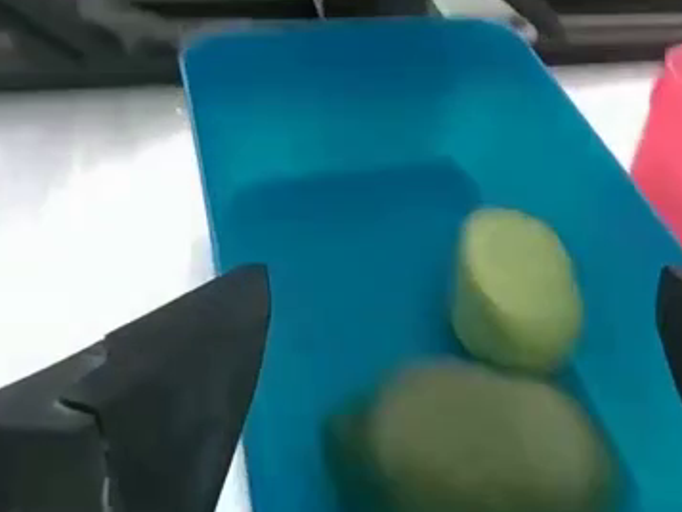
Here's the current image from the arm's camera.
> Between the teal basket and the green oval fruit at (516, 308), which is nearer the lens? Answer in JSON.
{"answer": "green oval fruit"}
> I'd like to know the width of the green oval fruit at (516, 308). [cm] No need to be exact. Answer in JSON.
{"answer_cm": 4}
